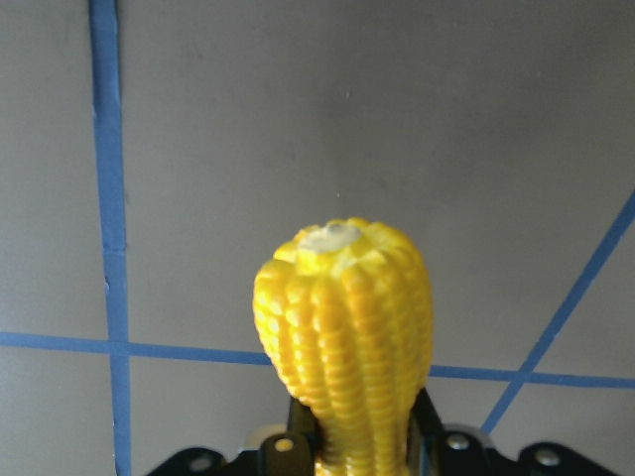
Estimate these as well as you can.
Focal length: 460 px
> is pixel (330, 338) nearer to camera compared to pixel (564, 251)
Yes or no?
yes
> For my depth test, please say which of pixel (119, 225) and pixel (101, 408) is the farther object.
pixel (101, 408)
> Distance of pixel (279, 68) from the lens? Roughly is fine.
about 17 cm
